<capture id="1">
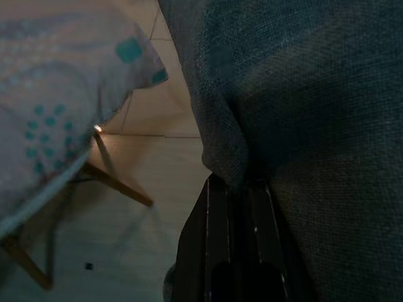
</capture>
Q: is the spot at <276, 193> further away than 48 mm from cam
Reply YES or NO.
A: YES
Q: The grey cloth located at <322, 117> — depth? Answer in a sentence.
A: It's about 71 mm away.
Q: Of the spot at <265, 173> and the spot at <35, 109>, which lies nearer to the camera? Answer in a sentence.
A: The spot at <265, 173> is nearer the lens.
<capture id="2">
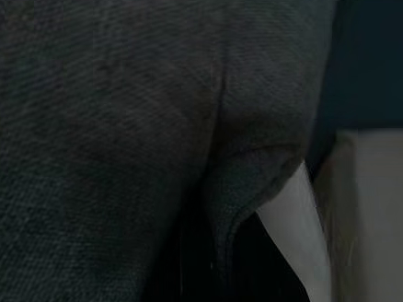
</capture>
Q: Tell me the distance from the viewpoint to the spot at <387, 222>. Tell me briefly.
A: Approximately 477 mm.
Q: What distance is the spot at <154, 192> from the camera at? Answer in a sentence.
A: I'd estimate 68 mm.
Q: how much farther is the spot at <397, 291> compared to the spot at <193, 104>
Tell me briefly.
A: Just about 359 mm.
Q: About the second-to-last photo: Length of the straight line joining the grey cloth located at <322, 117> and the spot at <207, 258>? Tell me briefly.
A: Straight line: 44 mm.
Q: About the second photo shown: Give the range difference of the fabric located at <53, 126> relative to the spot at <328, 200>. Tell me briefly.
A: Roughly -464 mm.
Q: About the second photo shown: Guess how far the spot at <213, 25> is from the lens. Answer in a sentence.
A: The camera is 70 mm from the spot at <213, 25>.
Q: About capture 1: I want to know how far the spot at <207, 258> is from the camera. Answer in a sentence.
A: It's 66 mm away.
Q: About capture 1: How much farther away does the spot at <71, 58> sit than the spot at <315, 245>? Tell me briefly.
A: Around 375 mm, I think.
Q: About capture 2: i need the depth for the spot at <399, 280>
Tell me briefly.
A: About 434 mm from the camera.
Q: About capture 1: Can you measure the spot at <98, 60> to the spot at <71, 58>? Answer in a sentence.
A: I'd say 40 mm.
